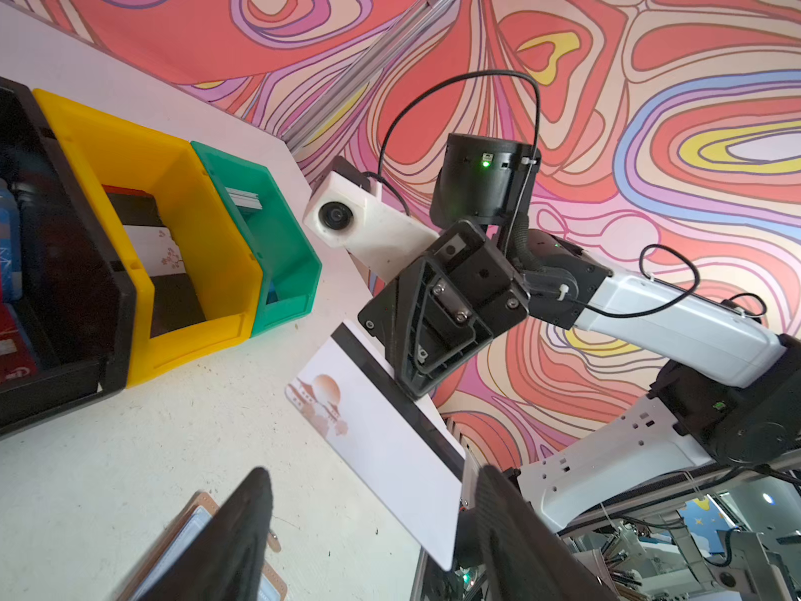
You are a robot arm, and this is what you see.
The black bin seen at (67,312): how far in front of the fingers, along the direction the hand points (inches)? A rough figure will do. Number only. 5
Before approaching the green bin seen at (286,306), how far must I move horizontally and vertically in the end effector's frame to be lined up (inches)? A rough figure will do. left by 4, down by 4
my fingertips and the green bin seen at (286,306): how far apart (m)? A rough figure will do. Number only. 0.30
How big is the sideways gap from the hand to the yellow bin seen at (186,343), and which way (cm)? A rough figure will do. left by 14
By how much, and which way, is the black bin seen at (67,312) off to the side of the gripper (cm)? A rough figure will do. left by 19
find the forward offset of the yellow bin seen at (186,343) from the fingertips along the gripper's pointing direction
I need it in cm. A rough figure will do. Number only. 15
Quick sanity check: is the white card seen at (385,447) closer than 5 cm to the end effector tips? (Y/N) Y.
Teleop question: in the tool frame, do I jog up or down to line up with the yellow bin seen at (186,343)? down
